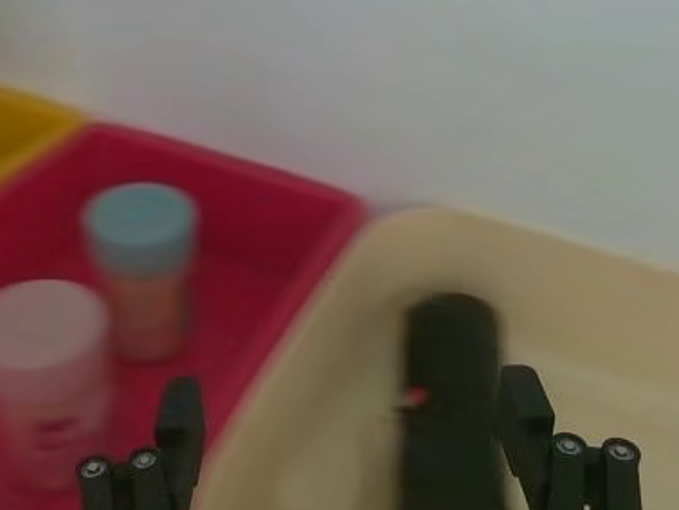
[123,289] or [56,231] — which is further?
[56,231]

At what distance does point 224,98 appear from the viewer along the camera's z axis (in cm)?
39.0

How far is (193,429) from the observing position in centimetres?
15.5

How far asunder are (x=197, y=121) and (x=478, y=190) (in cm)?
16.3

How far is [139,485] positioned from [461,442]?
0.20 meters

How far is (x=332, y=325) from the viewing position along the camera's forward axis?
1.113 feet

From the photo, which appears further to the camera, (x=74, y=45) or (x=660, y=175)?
(x=74, y=45)

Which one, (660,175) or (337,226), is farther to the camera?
(337,226)

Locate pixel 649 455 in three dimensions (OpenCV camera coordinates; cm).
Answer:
(15.1, 9.8, 35.2)

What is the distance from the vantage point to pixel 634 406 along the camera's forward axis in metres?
0.37

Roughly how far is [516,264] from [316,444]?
0.14m

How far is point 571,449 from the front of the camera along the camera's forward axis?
150 millimetres

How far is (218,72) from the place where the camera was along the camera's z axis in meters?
0.38

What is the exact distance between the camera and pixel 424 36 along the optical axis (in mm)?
333

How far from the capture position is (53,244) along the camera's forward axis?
0.42m

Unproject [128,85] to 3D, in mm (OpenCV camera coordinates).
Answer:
(-122, -98, 404)

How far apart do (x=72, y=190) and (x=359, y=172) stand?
0.17 meters

